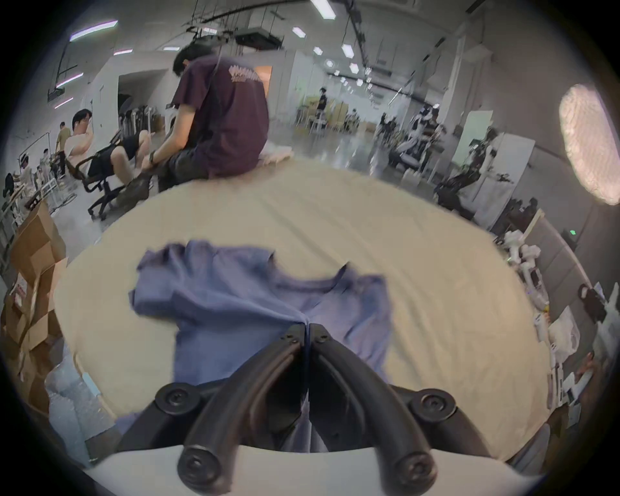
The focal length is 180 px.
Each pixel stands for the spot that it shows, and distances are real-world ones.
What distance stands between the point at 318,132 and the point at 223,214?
214.16 inches

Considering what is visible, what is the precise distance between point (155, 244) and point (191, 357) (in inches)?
11.17

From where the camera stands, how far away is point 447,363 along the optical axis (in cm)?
23.8

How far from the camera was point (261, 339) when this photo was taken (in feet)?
0.703

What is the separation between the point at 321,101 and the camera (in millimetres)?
4953

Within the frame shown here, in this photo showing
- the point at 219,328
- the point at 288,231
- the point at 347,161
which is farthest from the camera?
the point at 347,161

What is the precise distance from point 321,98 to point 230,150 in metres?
6.592

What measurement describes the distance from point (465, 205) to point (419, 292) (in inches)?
103.55

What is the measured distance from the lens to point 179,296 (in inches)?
8.15

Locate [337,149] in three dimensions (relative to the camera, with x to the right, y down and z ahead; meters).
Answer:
(0.616, -2.265, 3.745)

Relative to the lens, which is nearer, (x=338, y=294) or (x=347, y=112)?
(x=338, y=294)

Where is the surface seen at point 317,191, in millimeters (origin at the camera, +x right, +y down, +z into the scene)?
(25, -203, 624)

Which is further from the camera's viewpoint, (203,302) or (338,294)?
(338,294)

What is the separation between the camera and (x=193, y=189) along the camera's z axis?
51.7cm

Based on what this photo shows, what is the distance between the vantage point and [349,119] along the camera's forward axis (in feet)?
17.307

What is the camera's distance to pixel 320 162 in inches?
35.53

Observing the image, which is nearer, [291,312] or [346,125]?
[291,312]

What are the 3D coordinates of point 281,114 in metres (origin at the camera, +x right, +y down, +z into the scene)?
(-1.008, -4.669, 5.199)

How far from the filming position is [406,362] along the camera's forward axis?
0.240 m

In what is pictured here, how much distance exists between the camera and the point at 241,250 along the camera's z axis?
1.106 feet

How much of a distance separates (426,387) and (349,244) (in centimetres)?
34.8

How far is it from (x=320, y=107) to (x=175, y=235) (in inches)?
265.26

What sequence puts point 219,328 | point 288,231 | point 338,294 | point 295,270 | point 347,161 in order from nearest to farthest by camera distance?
1. point 219,328
2. point 338,294
3. point 295,270
4. point 288,231
5. point 347,161
